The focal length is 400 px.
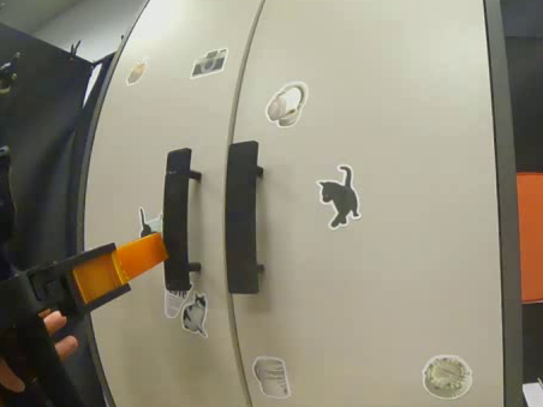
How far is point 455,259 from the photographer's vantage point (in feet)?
0.925

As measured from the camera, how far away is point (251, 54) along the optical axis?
0.409 m

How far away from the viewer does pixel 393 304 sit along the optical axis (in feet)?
0.985

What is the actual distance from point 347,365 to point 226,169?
0.239 meters

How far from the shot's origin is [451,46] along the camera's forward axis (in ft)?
1.033

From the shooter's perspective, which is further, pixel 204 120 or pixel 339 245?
pixel 204 120

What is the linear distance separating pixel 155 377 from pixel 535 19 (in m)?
1.139

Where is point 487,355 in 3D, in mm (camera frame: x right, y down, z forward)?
(170, 146, 257)

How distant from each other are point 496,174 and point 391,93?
0.130m

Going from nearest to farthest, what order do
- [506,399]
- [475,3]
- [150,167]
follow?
[506,399] < [475,3] < [150,167]

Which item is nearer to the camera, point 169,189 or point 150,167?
point 169,189

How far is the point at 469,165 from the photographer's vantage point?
28.9 centimetres

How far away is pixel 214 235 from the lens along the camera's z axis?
384mm

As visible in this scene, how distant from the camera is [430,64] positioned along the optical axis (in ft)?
1.049

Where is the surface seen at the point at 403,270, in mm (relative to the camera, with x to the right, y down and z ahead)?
(108, 64, 301)

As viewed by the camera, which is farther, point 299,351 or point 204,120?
point 204,120

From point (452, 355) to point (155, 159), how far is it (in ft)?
1.286

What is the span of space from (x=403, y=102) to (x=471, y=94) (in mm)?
63

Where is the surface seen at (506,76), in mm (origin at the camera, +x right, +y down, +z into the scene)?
(199, -143, 290)

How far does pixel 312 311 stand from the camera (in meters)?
0.332

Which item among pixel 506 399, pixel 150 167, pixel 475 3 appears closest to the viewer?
pixel 506 399

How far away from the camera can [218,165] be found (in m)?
0.396

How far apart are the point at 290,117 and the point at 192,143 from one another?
0.383ft
